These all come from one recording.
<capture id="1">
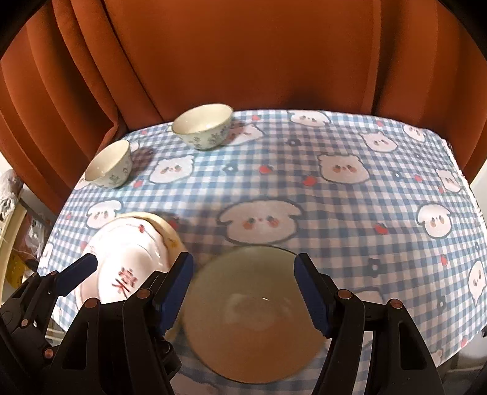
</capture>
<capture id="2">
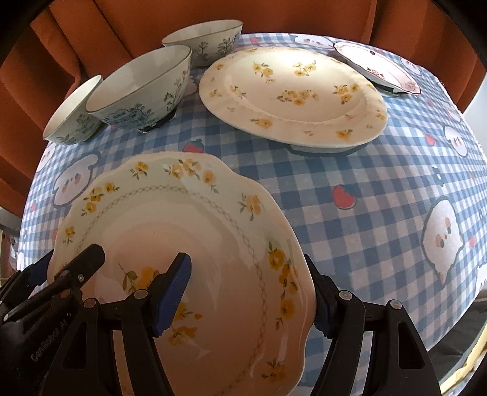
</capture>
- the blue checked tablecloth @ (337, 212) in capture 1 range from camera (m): 0.255
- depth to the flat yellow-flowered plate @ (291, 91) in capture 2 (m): 0.180
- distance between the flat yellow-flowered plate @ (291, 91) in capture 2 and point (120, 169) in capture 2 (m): 0.196
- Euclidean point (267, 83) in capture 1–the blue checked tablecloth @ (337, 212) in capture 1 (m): 0.337
